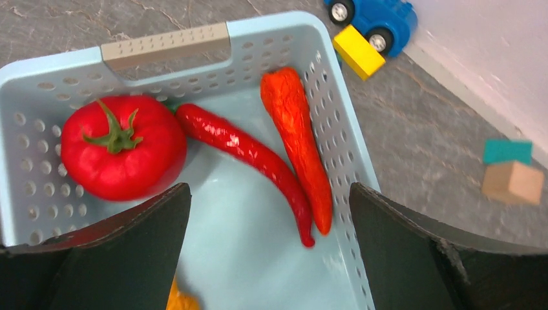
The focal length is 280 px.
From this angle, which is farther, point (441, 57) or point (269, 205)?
point (441, 57)

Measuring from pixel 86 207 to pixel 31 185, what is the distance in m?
0.052

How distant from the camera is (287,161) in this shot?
0.827 ft

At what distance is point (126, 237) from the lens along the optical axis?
84 millimetres

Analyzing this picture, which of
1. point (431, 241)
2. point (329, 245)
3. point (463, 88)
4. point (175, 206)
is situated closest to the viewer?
point (431, 241)

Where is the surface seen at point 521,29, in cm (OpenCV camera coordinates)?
(21.1, -10.8, 23.6)

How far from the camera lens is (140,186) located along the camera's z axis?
0.606ft

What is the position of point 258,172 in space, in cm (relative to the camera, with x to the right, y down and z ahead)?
(-1.3, 1.5, 24.8)

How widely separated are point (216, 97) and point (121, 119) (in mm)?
90

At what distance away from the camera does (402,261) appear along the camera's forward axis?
8.9cm

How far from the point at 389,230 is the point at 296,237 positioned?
0.499 feet

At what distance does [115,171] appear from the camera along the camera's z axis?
0.585ft

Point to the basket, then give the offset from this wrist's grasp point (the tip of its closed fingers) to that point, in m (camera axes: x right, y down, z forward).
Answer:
(165, 41), offset (-0.066, -0.089, 0.025)

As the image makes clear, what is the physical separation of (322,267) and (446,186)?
0.145m

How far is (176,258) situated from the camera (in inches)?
4.98

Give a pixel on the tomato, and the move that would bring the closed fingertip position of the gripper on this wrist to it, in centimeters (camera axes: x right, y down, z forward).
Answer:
(120, 155), offset (-9.7, -1.7, 3.0)

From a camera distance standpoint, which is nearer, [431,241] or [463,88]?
[431,241]

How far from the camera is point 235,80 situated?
235 mm

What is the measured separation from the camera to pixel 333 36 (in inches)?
11.17
